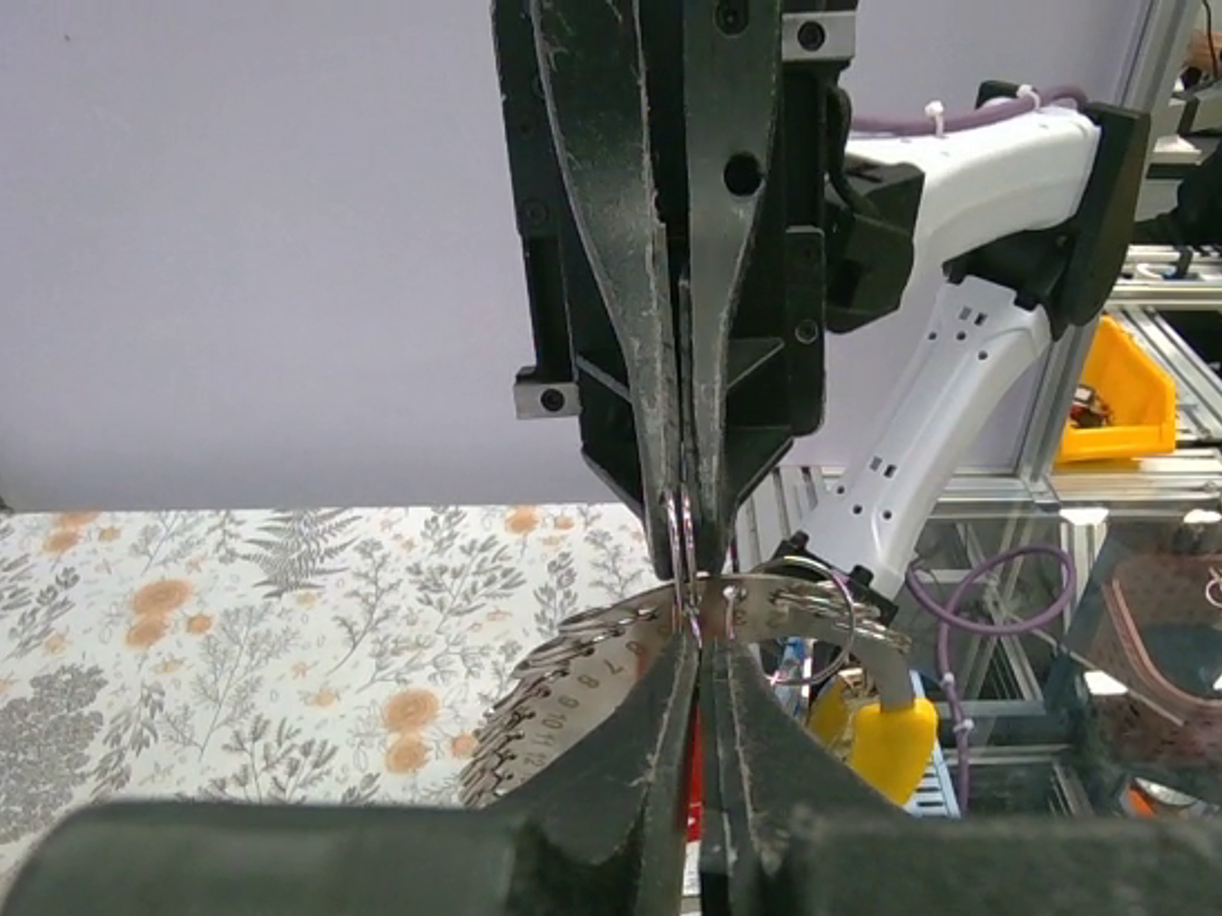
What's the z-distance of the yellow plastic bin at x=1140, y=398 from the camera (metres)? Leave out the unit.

0.903

